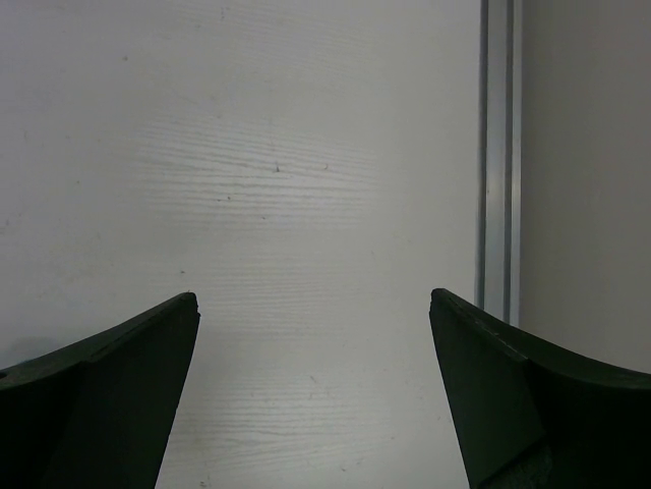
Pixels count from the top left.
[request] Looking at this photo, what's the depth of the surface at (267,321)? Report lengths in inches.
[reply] 11.4 in
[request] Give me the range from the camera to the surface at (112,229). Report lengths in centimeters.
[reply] 26.0 cm
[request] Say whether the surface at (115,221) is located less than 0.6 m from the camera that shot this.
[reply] yes
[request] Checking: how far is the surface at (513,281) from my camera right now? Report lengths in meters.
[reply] 0.377 m
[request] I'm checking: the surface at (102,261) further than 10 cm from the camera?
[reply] yes
